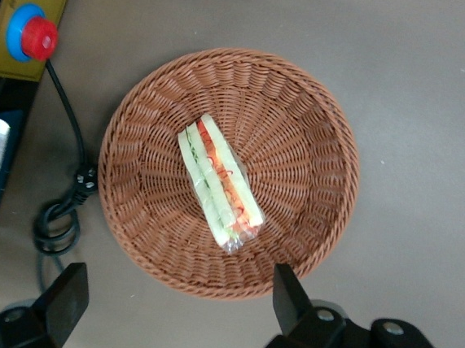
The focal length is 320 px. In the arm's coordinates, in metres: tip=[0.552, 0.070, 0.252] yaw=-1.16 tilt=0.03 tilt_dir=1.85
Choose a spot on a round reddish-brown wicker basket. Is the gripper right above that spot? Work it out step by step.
Round reddish-brown wicker basket: pixel (284, 125)
Going straight down, the gripper lands at: (198, 194)
Offset right in the image ~ 0.100 m
Offset up in the image ~ 0.064 m
Image right, in the arm's axes = (cos(yaw), sin(yaw)) = (cos(-1.16), sin(-1.16)) = (0.399, -0.917)
Image up, in the arm's axes = (-sin(yaw), cos(yaw)) = (0.917, 0.399)
Move = offset right * image right + offset up * image up = 0.100 * (0.399, -0.917) + 0.064 * (0.917, 0.399) = (0.099, -0.066) m
Target = tip + move = (0.552, 0.070) + (0.099, -0.066) = (0.651, 0.004) m
Length of the move = sqrt(0.099**2 + (-0.066)**2) = 0.119 m
Lined up (within 0.02 m)? 0.119 >= 0.02, so no
